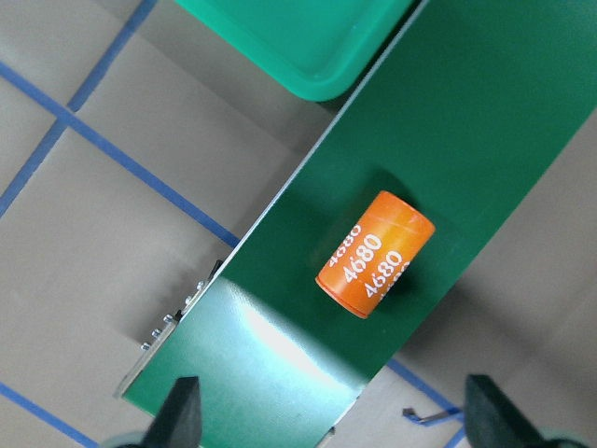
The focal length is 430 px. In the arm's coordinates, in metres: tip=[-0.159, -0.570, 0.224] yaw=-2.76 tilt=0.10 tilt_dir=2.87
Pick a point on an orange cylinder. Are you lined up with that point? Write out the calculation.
Orange cylinder: at (390, 232)
Going straight down, the gripper lands at: (300, 268)
Offset right in the image ≈ 0.059 m
Offset up in the image ≈ 0.030 m
Image right, in the arm's axes = (cos(yaw), sin(yaw)) = (cos(-2.76), sin(-2.76)) = (-0.928, -0.372)
Image up, in the arm's axes = (-sin(yaw), cos(yaw)) = (0.372, -0.928)
Move = offset right × image right + offset up × image up = 0.059 × (-0.928, -0.372) + 0.030 × (0.372, -0.928) = (-0.044, -0.050) m
Target = tip + move = (-0.159, -0.570) + (-0.044, -0.050) = (-0.203, -0.620) m
Distance to move = √((-0.044)² + (-0.050)²) = 0.067 m
Lined up (within 0.02 m)? 0.067 ≥ 0.02, so no
